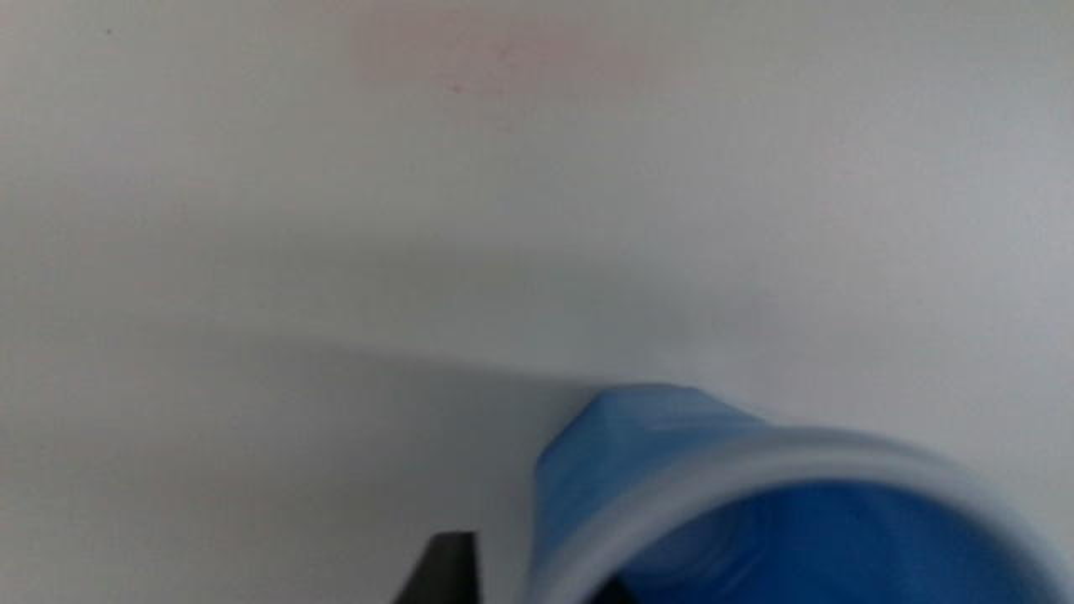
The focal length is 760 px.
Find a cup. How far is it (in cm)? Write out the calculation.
Pixel: (789, 504)
Edges: (534, 494), (989, 494)
Size in the image = 989 - 534 = 455 px
Actual size ≈ 9.8 cm
Distance = focal length × actual size / size in the image = 760 × 9.8 / 455 = 16.4 cm
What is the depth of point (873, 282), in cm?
15.5
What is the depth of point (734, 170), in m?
0.150
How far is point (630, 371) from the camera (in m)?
0.158
